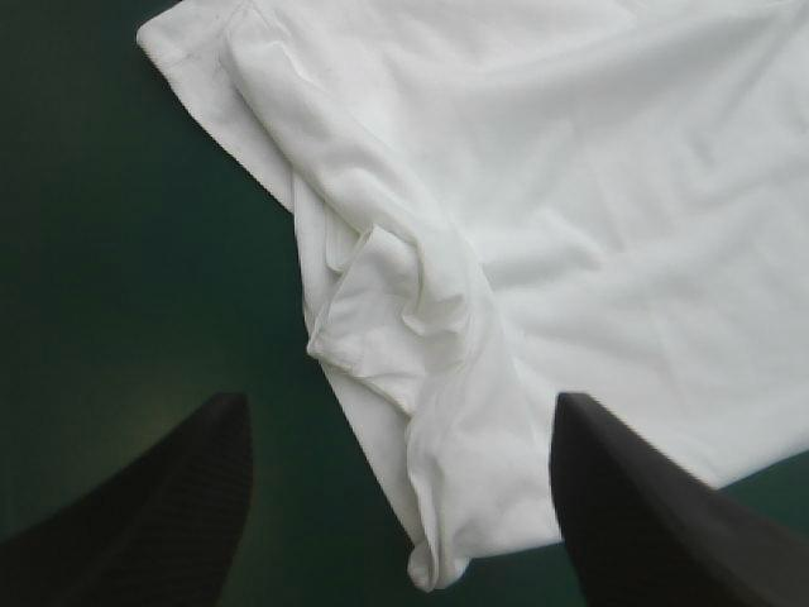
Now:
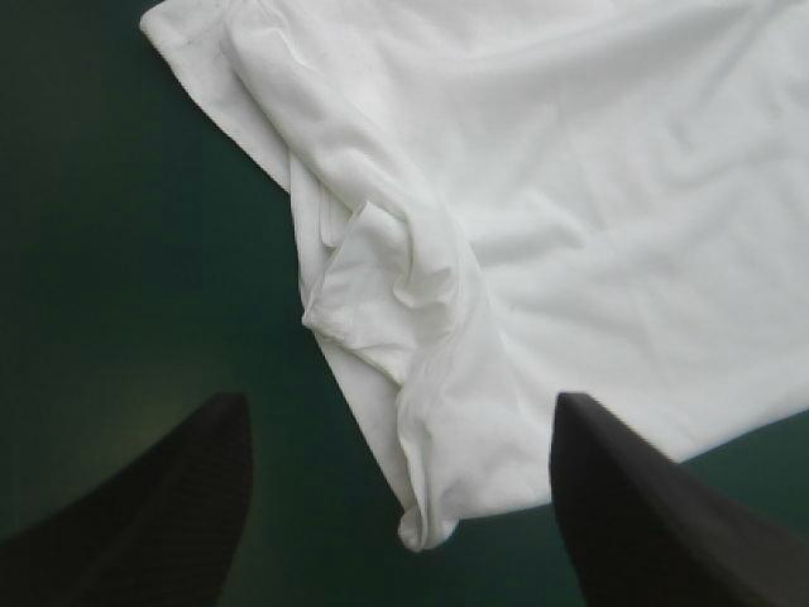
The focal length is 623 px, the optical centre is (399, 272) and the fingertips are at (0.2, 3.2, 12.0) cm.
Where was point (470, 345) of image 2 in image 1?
[483, 375]
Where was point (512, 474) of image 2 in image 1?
[527, 511]
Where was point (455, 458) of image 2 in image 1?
[468, 496]
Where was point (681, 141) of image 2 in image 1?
[703, 157]
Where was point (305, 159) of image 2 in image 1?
[309, 179]
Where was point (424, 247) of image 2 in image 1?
[434, 273]
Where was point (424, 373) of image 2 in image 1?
[434, 404]
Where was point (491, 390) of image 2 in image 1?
[505, 422]
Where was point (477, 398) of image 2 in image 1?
[490, 432]
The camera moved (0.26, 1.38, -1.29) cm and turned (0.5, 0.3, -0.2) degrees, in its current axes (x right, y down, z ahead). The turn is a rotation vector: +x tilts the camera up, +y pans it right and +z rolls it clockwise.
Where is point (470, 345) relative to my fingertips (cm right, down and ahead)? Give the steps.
Same point in image 1: (483, 375)
Lens distortion: small
Corrected for the turn = (483, 375) rotated by (-0.5, -0.3, 0.2) degrees = (479, 381)
Parallax in y = 381 - 345 = 36 px
Pixels from centre = 381 - 272 = 109 px
Depth = (focal length * move down - pixels from centre * move ahead) / parallax = (623 * 1.38 - 109 * (-1.29)) / 36 = (859.74 - (-140.61)) / 36 = 1000.35 / 36 = 27.8 cm
Right of the camera = (x - centre x) * depth / focal length = (470 - 399) * 27.8 / 623 = 3.2 cm
Down from the camera = (y - centre y) * depth / focal length = (345 - 272) * 27.8 / 623 = 3.3 cm
From the fingertips = (right, down, depth) - fingertips = (3.2, 3.3, 27.8) - (0.2, 3.2, 12.0) = (3.0, 0.1, 15.8) cm
Between the fingers? no
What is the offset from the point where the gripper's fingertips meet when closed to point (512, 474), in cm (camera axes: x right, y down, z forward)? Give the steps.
Same point in image 1: (527, 511)
Lens distortion: small
Corrected for the turn = (527, 511) rotated by (-0.5, -0.3, 0.2) degrees = (523, 517)
Parallax in y = 517 - 474 = 43 px
Pixels from centre = 517 - 272 = 245 px
Depth = (focal length * move down - pixels from centre * move ahead) / parallax = (623 * 1.38 - 245 * (-1.29)) / 43 = (859.74 - (-316.05)) / 43 = 1175.79 / 43 = 27.3 cm
Right of the camera = (x - centre x) * depth / focal length = (512 - 399) * 27.3 / 623 = 5.0 cm
Down from the camera = (y - centre y) * depth / focal length = (474 - 272) * 27.3 / 623 = 8.9 cm
From the fingertips = (right, down, depth) - fingertips = (5.0, 8.9, 27.3) - (0.2, 3.2, 12.0) = (4.8, 5.7, 15.3) cm
Between the fingers? no
